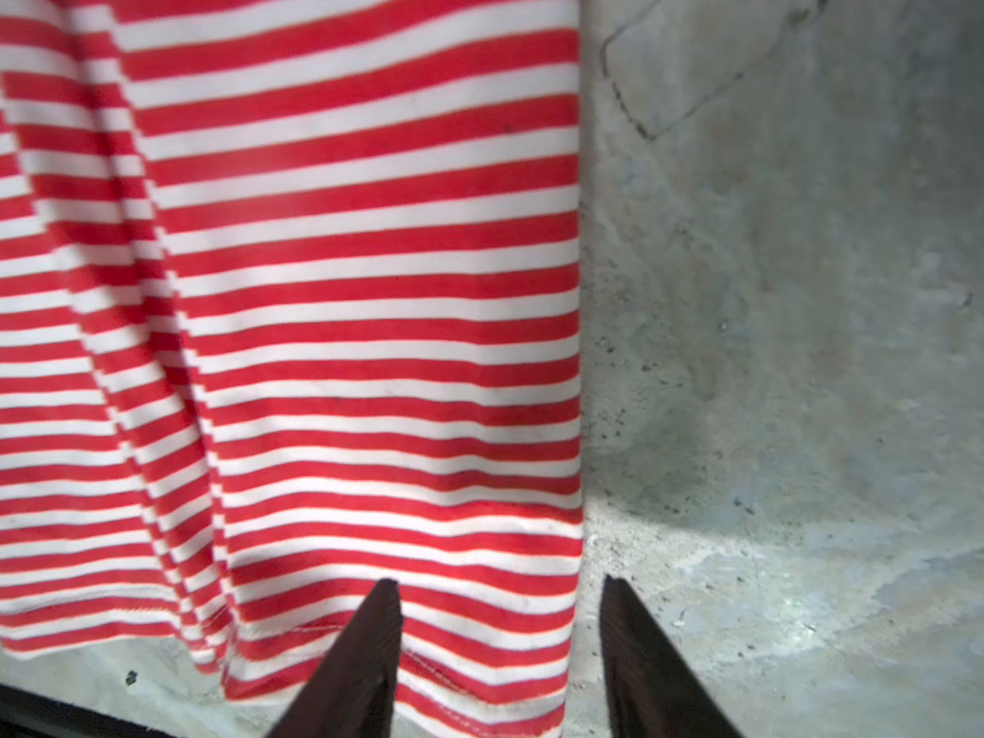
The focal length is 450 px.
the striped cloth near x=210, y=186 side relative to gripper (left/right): left
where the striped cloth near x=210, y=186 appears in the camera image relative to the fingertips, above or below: above
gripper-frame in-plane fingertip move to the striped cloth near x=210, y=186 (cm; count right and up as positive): [-6, 7]
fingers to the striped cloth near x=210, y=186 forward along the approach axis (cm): 4
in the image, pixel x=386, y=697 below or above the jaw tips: below
